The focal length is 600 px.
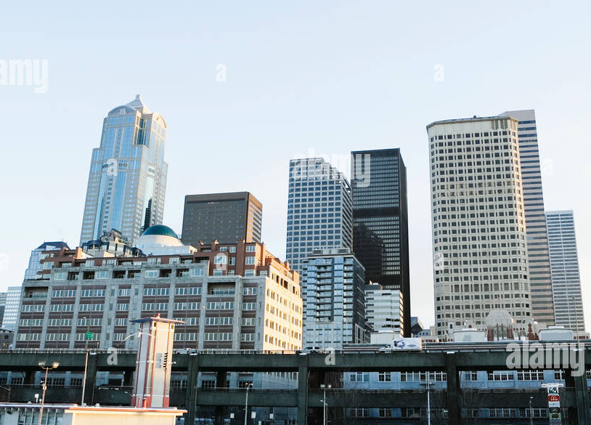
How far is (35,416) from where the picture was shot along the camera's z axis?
5518 centimetres

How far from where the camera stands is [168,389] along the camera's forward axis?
6335 centimetres

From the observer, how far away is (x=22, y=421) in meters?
56.9

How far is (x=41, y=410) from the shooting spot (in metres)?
50.0

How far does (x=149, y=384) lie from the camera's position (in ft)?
196

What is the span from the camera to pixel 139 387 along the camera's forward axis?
59.4m

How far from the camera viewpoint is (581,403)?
2994 inches
